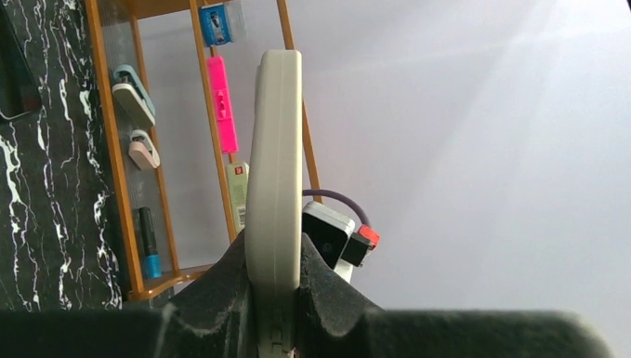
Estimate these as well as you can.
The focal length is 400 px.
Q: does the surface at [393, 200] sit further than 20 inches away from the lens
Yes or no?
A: Yes
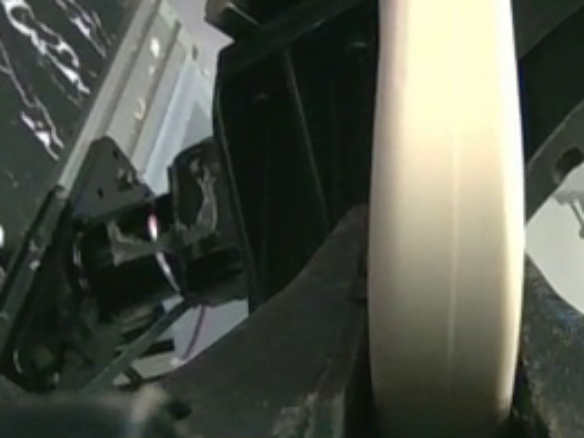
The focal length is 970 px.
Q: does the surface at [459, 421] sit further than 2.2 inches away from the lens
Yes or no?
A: Yes
